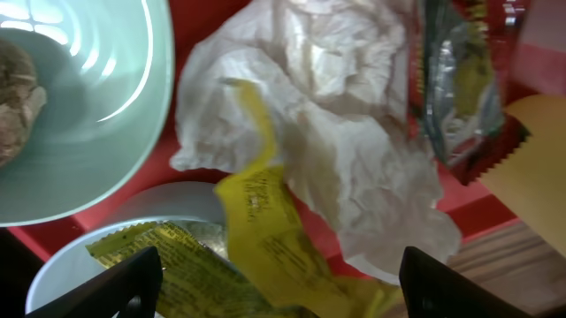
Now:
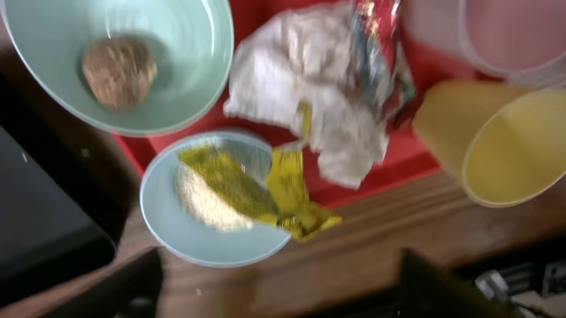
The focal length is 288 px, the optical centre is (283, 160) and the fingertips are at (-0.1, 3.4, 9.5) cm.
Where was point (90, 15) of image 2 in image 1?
out of view
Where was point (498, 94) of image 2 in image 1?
out of view
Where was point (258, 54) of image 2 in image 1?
[231, 62]
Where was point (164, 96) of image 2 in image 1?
[70, 138]
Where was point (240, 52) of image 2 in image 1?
[196, 61]
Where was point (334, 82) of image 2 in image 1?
[365, 110]
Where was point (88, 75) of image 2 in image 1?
out of view
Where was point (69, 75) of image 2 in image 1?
out of view
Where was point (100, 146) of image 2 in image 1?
out of view
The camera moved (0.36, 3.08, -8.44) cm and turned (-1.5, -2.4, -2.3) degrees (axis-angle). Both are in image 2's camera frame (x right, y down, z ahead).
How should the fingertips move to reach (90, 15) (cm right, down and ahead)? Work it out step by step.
Match in image 1: out of view, so can't triangulate
Depth by eye ≈ 18.2 cm
Right of the camera ≈ -12.4 cm
Down from the camera ≈ -9.3 cm
From the fingertips = (right, down, depth) − fingertips = (-12.4, -9.3, 18.2) − (-0.1, 3.4, 9.5) = (-12.3, -12.7, 8.7) cm
Between the fingers? no
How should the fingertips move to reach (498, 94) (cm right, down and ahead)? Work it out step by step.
Match in image 1: out of view, so can't triangulate
Depth by eye ≈ 16.8 cm
Right of the camera ≈ 12.7 cm
Down from the camera ≈ -3.9 cm
From the fingertips = (right, down, depth) − fingertips = (12.7, -3.9, 16.8) − (-0.1, 3.4, 9.5) = (12.8, -7.3, 7.3) cm
Between the fingers? no
